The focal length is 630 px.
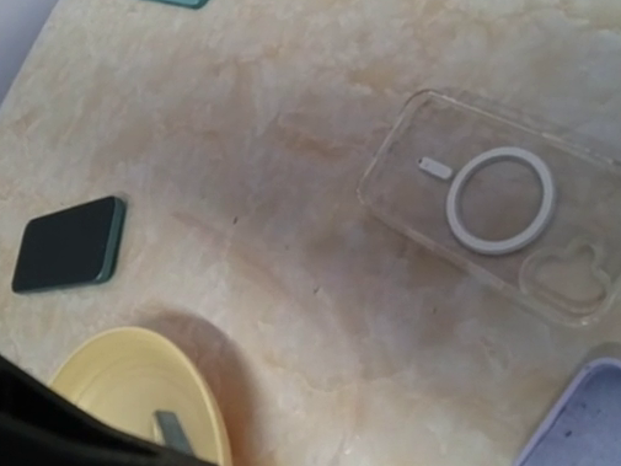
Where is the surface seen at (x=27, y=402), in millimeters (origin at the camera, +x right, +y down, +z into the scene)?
(-69, 41, 143)

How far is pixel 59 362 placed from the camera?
46.8 cm

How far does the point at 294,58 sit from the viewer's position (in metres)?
0.422

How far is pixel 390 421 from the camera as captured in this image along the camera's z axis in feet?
0.973

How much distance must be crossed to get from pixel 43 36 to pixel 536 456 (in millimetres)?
696

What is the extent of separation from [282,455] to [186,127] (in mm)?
257

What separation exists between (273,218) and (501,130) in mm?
147

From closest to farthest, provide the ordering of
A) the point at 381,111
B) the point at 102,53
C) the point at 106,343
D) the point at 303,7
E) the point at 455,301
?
the point at 455,301 < the point at 381,111 < the point at 106,343 < the point at 303,7 < the point at 102,53

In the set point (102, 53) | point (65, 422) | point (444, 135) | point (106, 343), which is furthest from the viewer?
point (102, 53)

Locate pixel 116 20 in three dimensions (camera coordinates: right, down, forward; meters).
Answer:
(-0.196, -0.215, 0.599)

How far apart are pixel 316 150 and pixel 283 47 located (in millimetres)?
98

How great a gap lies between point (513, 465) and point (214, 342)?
0.642 feet

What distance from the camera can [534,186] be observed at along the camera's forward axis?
0.960ft

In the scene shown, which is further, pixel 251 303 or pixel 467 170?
pixel 251 303

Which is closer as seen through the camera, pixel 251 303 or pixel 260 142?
pixel 251 303

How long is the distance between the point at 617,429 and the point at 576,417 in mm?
18

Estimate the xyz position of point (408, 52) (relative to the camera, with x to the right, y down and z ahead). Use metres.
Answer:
(0.059, -0.108, 0.365)

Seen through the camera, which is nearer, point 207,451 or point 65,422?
point 65,422

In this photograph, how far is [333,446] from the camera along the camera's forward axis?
0.309 m

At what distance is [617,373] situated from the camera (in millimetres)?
241

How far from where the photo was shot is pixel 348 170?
36.2 centimetres

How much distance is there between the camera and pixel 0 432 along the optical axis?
4.20 inches

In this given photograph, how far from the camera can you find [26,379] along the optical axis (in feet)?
0.486
